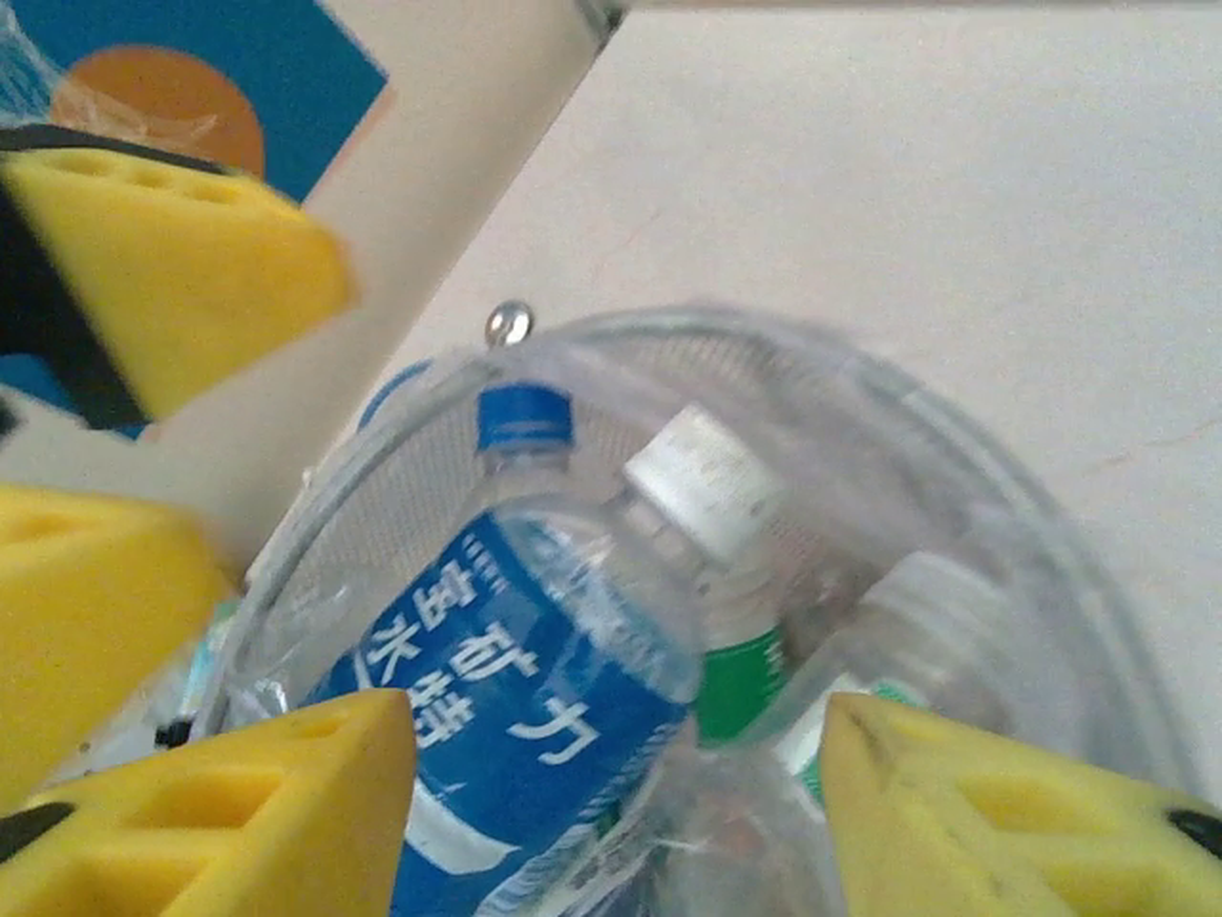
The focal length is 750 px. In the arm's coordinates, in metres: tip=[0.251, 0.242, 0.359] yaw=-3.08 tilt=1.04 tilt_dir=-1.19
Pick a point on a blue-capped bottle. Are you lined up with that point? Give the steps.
Blue-capped bottle: pixel (526, 660)
Going straight down, the gripper lands at: (948, 826)
Offset right in the picture: about -0.034 m
Offset up in the picture: about 0.018 m
Picture right, in the arm's axes = (cos(yaw), sin(yaw)) = (cos(-3.08), sin(-3.08)) = (-0.998, -0.062)
Picture up, in the arm's axes = (-sin(yaw), cos(yaw)) = (0.062, -0.998)
Move = offset right * picture right + offset up * picture up = -0.034 * (-0.998, -0.062) + 0.018 * (0.062, -0.998) = (0.035, -0.016) m
Goal = tip + move = (0.251, 0.242) + (0.035, -0.016) = (0.286, 0.226) m
Length of the move = sqrt(0.035^2 + (-0.016)^2) = 0.038 m
Lined up (within 0.02 m)? 0.038 >= 0.02, so no
